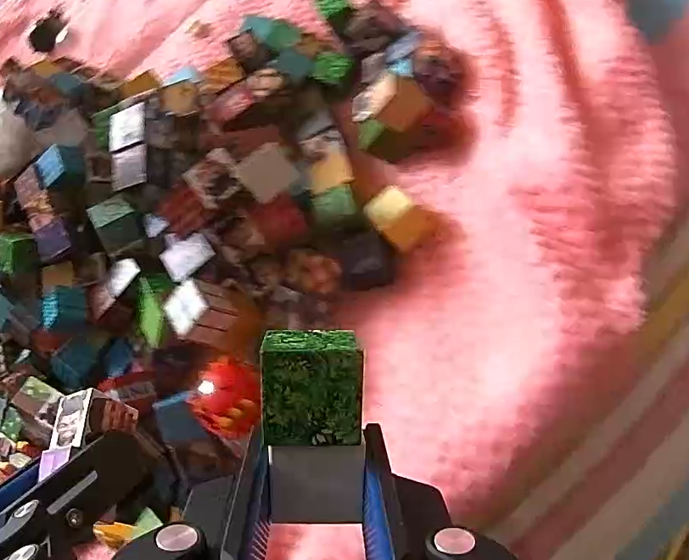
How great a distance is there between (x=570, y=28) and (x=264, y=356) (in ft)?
0.765

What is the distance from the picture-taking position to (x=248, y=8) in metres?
0.351

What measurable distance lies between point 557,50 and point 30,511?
0.900 feet

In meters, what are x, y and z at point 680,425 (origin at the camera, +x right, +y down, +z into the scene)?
(0.160, 0.066, 0.205)

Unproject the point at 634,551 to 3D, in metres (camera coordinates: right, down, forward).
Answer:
(0.151, 0.136, 0.213)

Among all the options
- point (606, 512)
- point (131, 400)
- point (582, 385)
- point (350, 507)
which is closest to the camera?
point (350, 507)

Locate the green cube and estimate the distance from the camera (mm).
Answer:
(310, 389), 107 mm

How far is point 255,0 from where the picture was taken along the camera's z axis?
351mm

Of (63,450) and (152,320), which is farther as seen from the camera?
(152,320)

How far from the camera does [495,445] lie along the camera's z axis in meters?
0.175

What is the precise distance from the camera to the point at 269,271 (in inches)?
9.75

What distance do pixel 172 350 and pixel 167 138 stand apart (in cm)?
10.7

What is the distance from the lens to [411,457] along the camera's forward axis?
0.188 m

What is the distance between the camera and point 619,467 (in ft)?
0.674

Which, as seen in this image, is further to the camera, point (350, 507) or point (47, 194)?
point (47, 194)

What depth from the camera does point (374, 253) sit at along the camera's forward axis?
24.3cm

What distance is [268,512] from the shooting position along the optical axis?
0.104m

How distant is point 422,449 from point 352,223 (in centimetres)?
11.3
